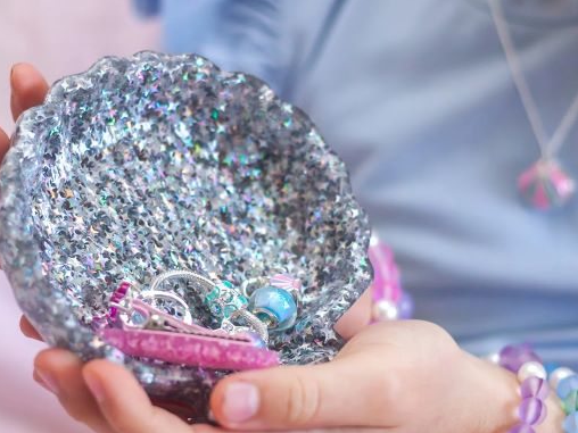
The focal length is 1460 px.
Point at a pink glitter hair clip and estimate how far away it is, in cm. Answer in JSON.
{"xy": [178, 334], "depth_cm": 37.8}
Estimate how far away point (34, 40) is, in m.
0.623
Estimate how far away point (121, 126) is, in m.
0.428
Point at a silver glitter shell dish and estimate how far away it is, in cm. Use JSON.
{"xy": [175, 206], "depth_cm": 43.6}
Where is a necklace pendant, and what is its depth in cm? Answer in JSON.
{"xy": [546, 185], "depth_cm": 51.5}
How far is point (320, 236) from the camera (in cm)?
43.8
